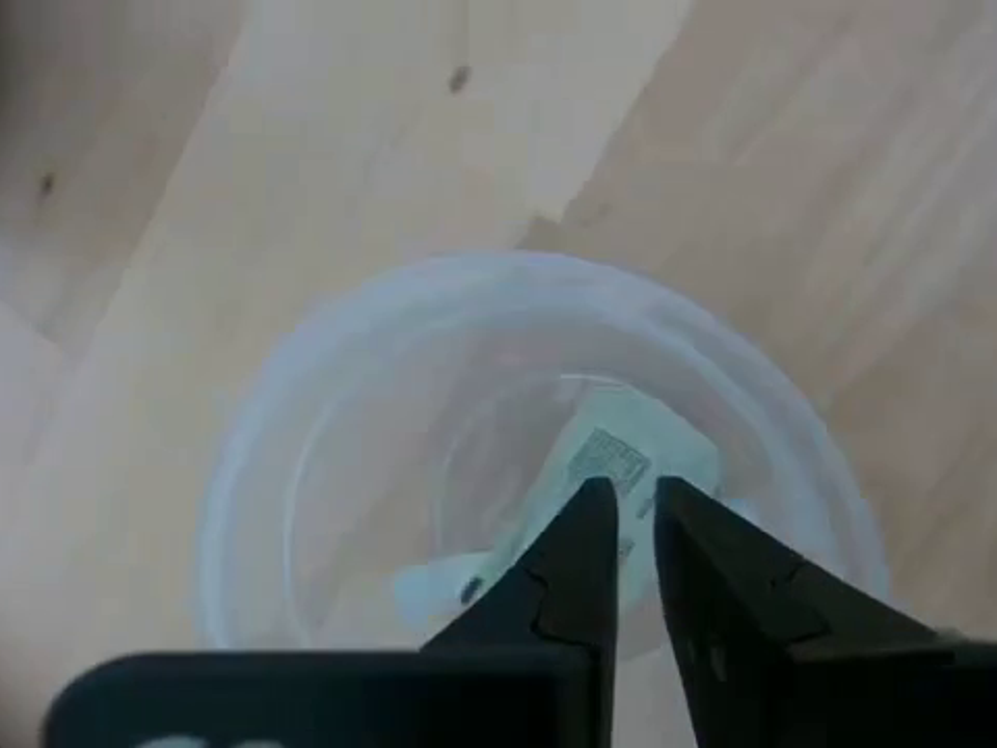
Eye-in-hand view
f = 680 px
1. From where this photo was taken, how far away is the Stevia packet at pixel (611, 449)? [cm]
13.9
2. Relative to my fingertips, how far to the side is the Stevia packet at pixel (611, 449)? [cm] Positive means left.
+0.1
